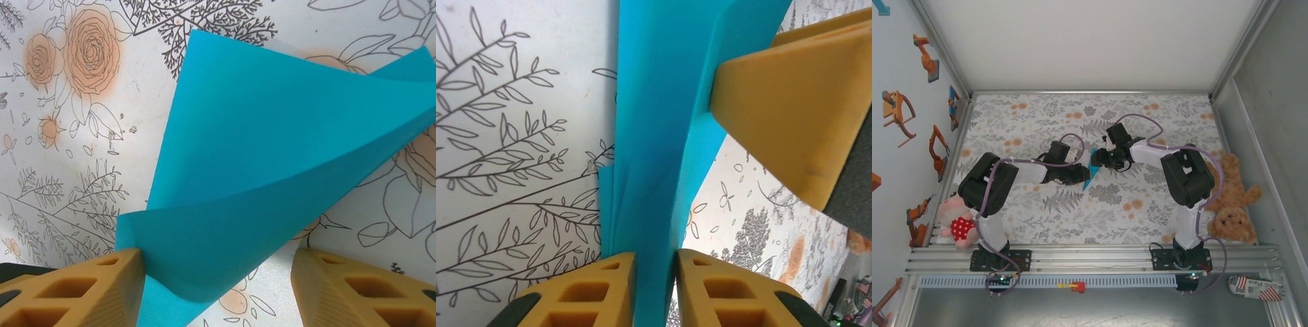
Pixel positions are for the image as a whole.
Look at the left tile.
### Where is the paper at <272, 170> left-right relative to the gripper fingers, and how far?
right by 1.7cm

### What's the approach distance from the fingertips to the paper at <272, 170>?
0.9cm

